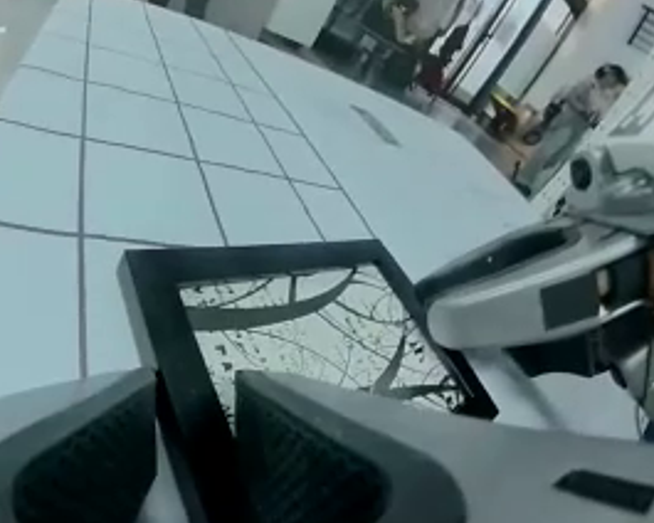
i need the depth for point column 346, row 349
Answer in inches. It's about 7.0 in away.
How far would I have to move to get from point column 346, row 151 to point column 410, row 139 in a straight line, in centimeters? Estimated: 22.3 cm.
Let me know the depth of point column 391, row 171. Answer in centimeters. Depth: 40.3 cm.
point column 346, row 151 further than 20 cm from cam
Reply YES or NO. YES
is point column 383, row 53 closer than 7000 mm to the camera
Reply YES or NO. YES
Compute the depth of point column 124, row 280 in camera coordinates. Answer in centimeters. About 12.9 cm.
